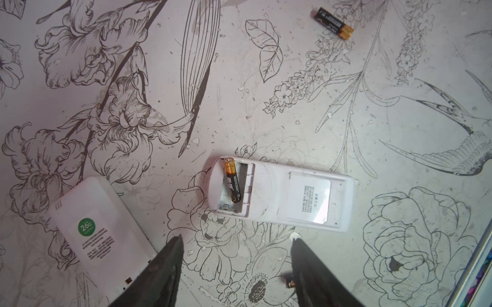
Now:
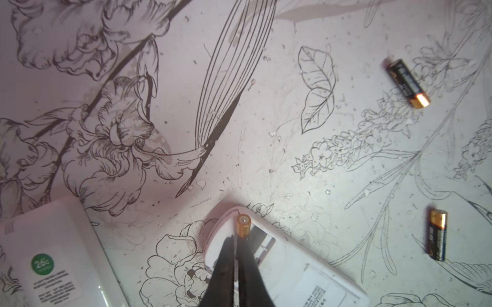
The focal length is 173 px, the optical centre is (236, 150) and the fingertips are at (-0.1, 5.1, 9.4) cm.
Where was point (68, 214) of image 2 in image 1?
[99, 184]
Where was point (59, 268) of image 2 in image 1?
[100, 227]
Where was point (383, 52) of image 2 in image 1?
[308, 7]
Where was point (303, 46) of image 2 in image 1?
[247, 20]
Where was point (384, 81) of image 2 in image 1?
[316, 28]
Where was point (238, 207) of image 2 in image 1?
[228, 153]
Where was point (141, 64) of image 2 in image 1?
[133, 65]
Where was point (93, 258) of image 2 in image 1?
[124, 217]
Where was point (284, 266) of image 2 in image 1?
[271, 181]
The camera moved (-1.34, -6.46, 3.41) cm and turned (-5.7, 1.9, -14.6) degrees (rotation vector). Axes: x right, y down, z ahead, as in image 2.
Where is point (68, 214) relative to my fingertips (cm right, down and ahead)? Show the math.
In image 1: (99, 184)
Lens distortion: small
With the camera's turn undone = (99, 184) rotated by (5.7, -1.9, 14.6) degrees = (88, 130)
Disparity in y = 130 - 214 = -84 px
Pixels from centre = 130 - 150 = -20 px
Depth = (focal length * move down - pixels from centre * move ahead) / disparity = (173 * (-6.46) - (-20) * 3.41) / (-84) = (-1117.58 - (-68.2)) / (-84) = -1049.38 / (-84) = 12.5 cm
Right of the camera: about -12.1 cm
Down from the camera: about 4.4 cm
Offset = (right, down, depth) - fingertips = (-12.1, 4.4, 12.5) - (-0.1, 5.1, 9.4) = (-12.0, -0.7, 3.1) cm
Between the fingers? no
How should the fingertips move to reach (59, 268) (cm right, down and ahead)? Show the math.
In image 1: (100, 227)
Lens distortion: small
With the camera's turn undone = (100, 227) rotated by (5.7, -1.9, 14.6) degrees = (82, 172)
Disparity in y = 172 - 268 = -96 px
Pixels from centre = 172 - 150 = 22 px
Depth = (focal length * move down - pixels from centre * move ahead) / disparity = (173 * (-6.46) - 22 * 3.41) / (-96) = (-1117.58 - 75.02) / (-96) = -1192.6 / (-96) = 12.4 cm
Right of the camera: about -12.7 cm
Down from the camera: about 8.0 cm
Offset = (right, down, depth) - fingertips = (-12.7, 8.0, 12.4) - (-0.1, 5.1, 9.4) = (-12.6, 2.9, 3.0) cm
Between the fingers? no
